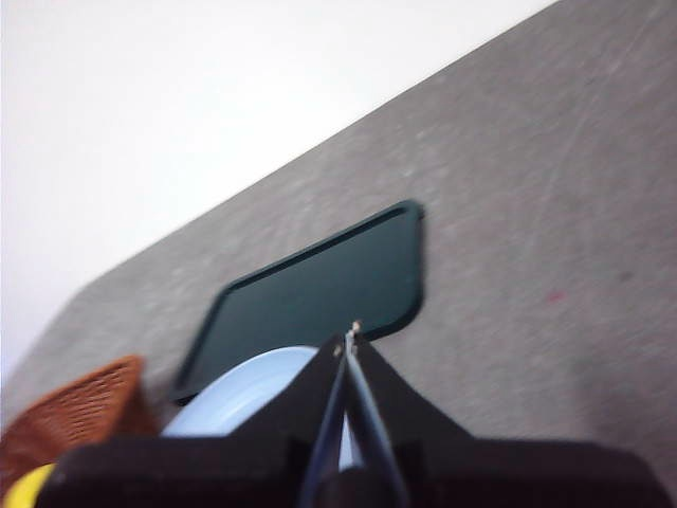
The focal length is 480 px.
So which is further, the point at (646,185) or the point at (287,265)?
the point at (287,265)

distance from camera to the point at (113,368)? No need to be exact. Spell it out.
four hundred thirty millimetres

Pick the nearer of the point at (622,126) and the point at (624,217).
the point at (624,217)

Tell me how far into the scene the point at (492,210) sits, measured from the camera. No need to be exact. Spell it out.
three hundred eighty millimetres

